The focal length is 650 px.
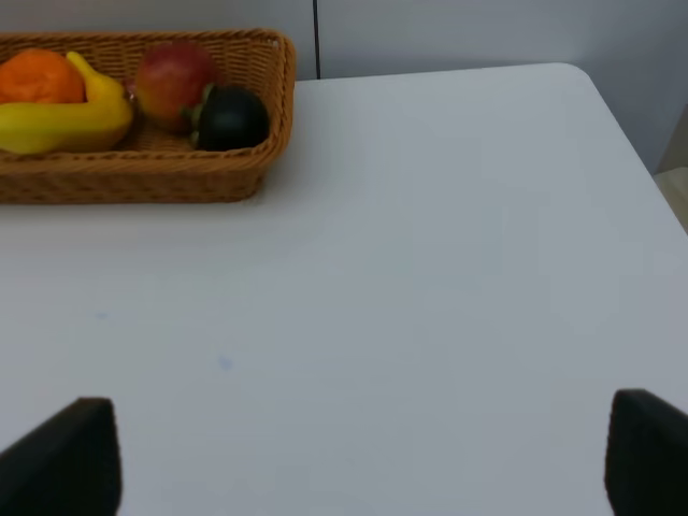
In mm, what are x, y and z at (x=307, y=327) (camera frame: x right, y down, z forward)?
(-24, 46, 455)

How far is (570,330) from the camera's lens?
449mm

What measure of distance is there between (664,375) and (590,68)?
14.90 inches

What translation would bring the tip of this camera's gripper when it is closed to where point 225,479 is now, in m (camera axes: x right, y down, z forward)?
(-0.073, 0.097, 0.263)

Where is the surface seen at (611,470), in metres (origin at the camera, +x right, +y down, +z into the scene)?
(0.049, 0.037, 0.118)

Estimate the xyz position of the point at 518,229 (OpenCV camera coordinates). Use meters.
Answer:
(0.140, -0.026, 0.516)

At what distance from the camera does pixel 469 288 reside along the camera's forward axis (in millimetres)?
476

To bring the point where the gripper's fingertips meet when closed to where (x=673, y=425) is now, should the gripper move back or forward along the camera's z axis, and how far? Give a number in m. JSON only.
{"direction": "back", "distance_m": 0.019}

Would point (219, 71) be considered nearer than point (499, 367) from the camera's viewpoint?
No

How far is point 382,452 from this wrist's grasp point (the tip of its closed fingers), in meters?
0.285

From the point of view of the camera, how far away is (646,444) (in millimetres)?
105

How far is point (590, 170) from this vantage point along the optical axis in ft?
1.845

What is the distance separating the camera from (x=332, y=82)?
2.179 feet

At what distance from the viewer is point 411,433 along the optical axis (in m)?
0.399

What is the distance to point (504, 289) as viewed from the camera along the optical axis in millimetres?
474

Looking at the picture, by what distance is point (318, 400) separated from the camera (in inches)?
16.39

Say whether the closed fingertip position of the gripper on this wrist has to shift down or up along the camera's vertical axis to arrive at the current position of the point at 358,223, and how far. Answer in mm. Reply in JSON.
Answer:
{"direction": "up", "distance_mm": 63}

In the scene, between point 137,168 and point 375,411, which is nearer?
point 375,411

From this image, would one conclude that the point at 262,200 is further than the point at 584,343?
Yes

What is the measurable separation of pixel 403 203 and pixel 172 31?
0.269 meters

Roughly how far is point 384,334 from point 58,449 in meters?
0.360

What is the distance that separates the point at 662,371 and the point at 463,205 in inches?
7.64

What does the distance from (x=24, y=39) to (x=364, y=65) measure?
0.322 m

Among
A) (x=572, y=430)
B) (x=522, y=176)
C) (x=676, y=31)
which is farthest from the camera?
(x=676, y=31)

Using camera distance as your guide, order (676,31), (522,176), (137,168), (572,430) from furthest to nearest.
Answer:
(676,31) > (522,176) > (137,168) > (572,430)

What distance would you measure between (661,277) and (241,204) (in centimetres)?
33.0

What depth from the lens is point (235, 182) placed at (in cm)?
51.4
